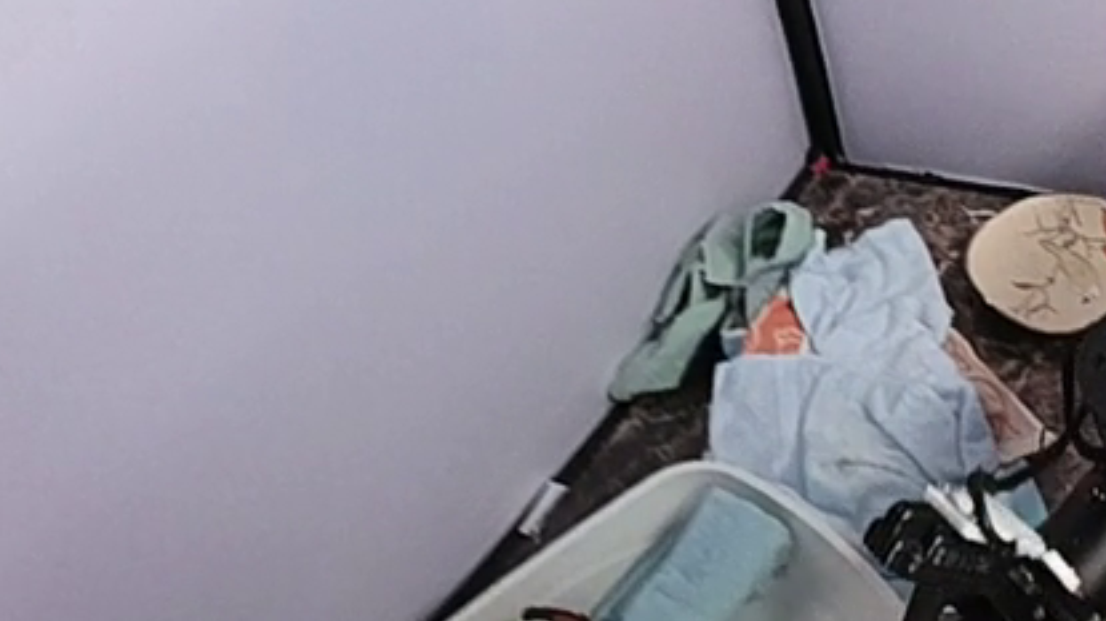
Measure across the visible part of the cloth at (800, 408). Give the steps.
Actual span ≈ 21.8 cm
Opposite edges: (709, 444), (947, 352)
Apparent span = √((947 − 709)² + (444 − 352)²) = 255 px
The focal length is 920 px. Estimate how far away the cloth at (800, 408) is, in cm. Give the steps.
Depth = focal length × actual span ÷ apparent span = 920 × 21.8 ÷ 255 = 78.7 cm
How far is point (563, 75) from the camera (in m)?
0.806
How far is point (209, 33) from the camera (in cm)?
56.2
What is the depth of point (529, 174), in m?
0.794
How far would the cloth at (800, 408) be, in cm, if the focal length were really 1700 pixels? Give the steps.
Depth = focal length × actual span ÷ apparent span = 1700 × 21.8 ÷ 255 = 145.3 cm
